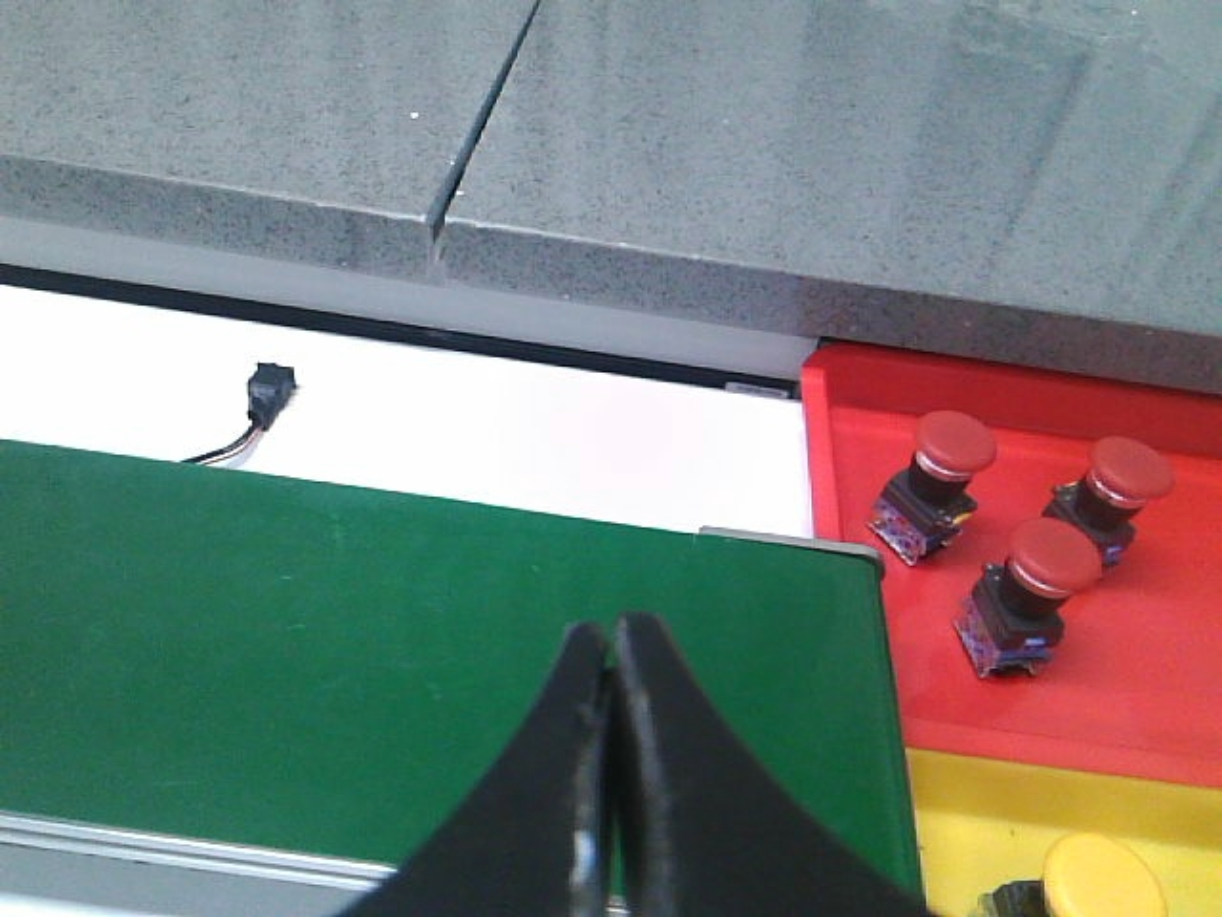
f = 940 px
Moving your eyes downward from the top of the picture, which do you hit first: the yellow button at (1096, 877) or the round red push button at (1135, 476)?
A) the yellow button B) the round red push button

B

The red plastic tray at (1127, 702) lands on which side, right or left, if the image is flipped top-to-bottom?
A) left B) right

B

